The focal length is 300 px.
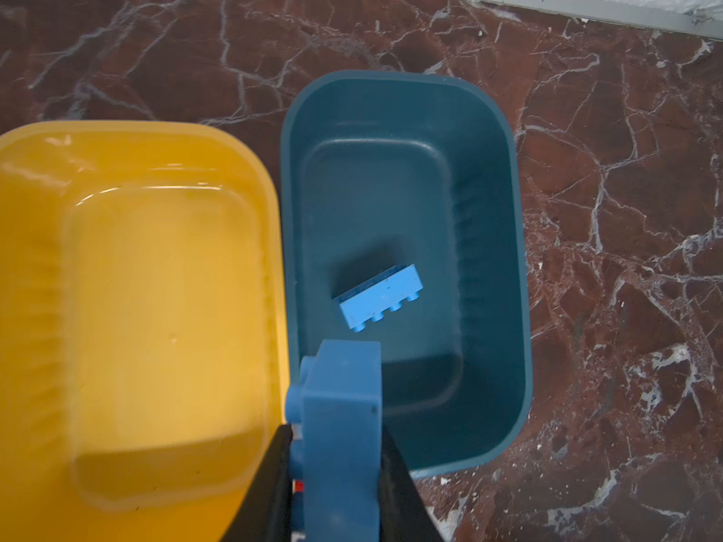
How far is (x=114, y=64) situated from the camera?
0.21 m

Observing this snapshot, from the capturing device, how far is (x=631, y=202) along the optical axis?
0.34 metres

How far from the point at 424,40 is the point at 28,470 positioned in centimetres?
42.0

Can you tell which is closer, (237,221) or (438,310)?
(237,221)

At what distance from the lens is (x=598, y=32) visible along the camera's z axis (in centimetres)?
34.3

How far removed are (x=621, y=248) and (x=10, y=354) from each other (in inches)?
19.87

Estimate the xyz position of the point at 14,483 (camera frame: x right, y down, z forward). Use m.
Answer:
(-0.196, 0.112, 0.153)

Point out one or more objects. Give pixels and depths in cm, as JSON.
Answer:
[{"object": "blue lego", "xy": [342, 422], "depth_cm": 7.3}]

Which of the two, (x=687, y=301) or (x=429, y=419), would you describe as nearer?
(x=429, y=419)

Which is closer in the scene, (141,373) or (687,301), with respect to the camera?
(141,373)

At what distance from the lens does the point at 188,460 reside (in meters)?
0.21

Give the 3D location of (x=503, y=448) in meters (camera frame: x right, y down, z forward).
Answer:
(0.093, 0.111, 0.214)

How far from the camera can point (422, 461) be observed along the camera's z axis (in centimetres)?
20.4

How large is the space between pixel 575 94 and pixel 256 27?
1.035ft

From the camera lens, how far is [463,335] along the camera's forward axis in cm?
27.4

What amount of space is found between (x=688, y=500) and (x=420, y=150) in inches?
17.02

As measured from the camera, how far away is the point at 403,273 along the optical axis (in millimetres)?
232

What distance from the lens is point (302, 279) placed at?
23.8 cm
